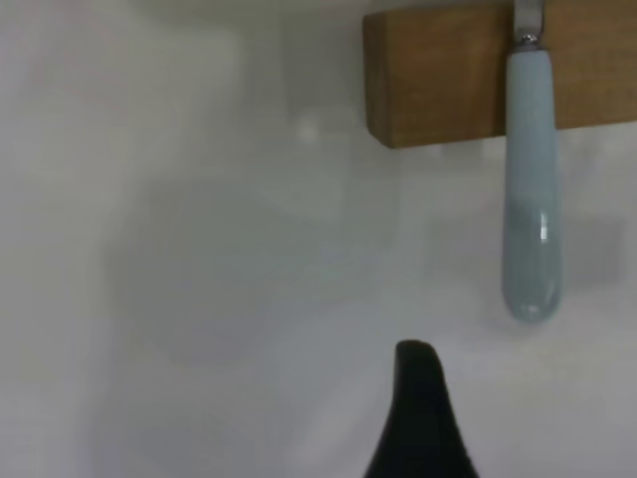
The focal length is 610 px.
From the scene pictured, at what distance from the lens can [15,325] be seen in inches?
6.99

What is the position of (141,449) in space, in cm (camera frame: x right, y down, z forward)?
(-5.8, 6.4, 19.5)

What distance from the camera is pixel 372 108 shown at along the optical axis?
15.7 cm

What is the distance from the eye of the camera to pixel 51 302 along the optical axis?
0.176 meters

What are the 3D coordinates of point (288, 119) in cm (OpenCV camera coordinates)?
(-1.0, -3.5, 16.7)

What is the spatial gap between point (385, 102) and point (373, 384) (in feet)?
0.314

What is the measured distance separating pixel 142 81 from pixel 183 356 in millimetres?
81

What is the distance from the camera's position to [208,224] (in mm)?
174

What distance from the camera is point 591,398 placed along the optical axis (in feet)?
0.678

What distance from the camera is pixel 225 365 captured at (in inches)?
7.43

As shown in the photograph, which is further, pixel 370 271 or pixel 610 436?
pixel 610 436

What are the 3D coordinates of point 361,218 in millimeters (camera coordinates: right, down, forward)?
(11, -8, 178)

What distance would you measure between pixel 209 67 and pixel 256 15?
0.059ft

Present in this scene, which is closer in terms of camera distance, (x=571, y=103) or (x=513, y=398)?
(x=571, y=103)

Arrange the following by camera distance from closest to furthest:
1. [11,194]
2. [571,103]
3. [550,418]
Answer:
[571,103], [11,194], [550,418]

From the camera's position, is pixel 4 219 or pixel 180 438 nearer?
pixel 4 219

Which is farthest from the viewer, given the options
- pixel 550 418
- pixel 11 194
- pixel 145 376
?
pixel 550 418

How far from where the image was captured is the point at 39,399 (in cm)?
18.6

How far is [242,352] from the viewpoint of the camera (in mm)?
188

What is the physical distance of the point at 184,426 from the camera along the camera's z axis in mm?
194

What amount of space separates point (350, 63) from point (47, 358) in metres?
0.122

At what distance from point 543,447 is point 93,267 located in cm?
15.9

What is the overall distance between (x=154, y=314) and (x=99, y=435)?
45 mm
